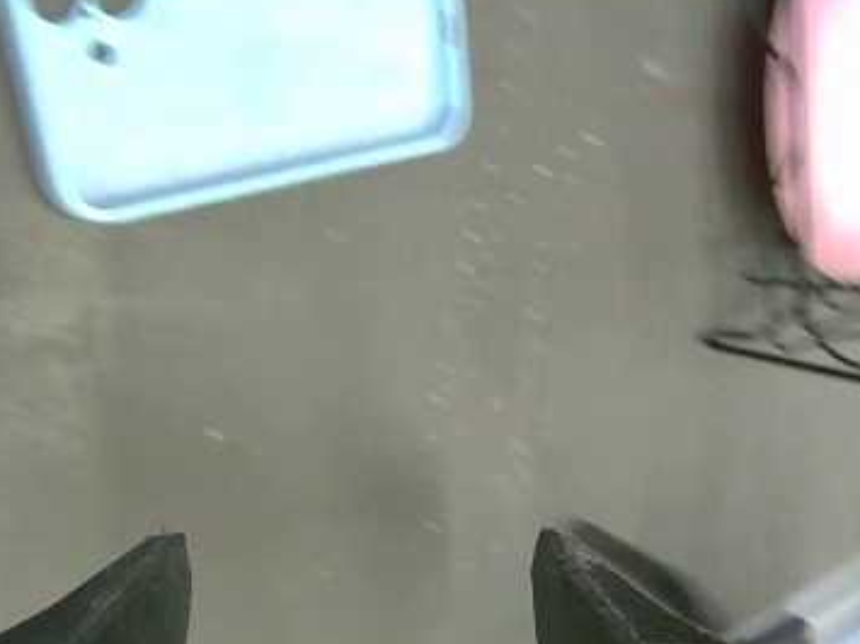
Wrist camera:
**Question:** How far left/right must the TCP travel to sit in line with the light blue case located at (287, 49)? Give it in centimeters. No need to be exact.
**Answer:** 2 centimetres left

